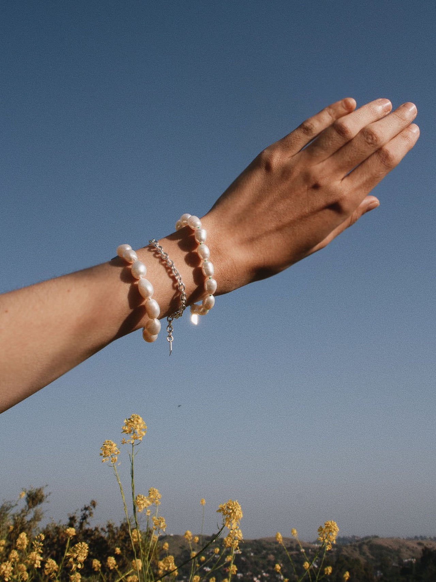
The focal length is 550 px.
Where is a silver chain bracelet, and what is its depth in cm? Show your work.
Position in the image: (180, 287)
Opposite edges: (154, 238), (170, 355)
Size in pixels = √((170 - 154)² + (355 - 238)²) = 118 px
Physical size ≈ 8.1 cm
Distance from the camera = focal length · physical size / size in pixels = 550 · 8.1 / 118 = 37.8 cm
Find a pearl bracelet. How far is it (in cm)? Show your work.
Position in the image: (204, 265)
Opposite edges: (194, 216), (207, 313)
Size in pixels = √((207 - 194)² + (313 - 216)²) = 98 px
Physical size ≈ 6.9 cm
Distance from the camera = focal length · physical size / size in pixels = 550 · 6.9 / 98 = 38.7 cm
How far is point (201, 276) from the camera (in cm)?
38.8
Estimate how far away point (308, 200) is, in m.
0.405
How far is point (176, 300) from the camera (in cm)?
37.9
